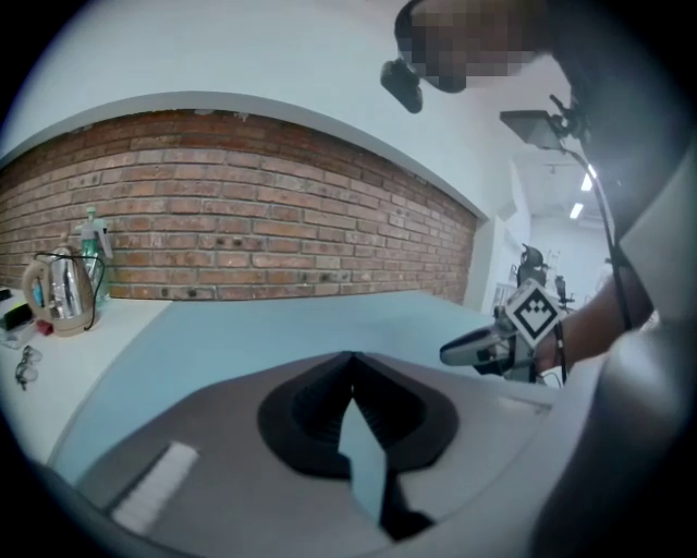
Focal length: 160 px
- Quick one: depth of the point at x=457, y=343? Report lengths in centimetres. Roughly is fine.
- roughly 25 centimetres
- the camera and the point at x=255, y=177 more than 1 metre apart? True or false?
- false
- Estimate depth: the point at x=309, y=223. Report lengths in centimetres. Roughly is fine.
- roughly 60 centimetres
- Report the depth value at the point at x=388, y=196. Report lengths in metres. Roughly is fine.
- roughly 0.75 metres
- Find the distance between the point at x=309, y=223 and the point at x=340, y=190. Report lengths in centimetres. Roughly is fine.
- roughly 19 centimetres
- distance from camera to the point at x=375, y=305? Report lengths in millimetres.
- roughly 658 millimetres
